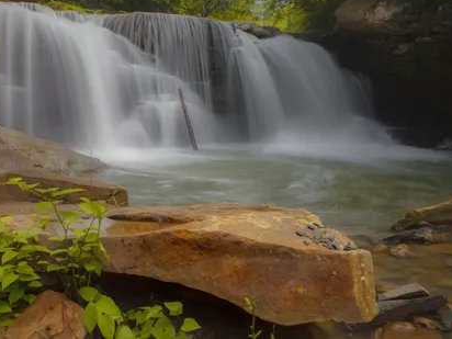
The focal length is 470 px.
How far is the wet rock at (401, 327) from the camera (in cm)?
280.7
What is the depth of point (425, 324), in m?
2.885
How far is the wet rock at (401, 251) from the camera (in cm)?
425.8
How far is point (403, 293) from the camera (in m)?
3.088
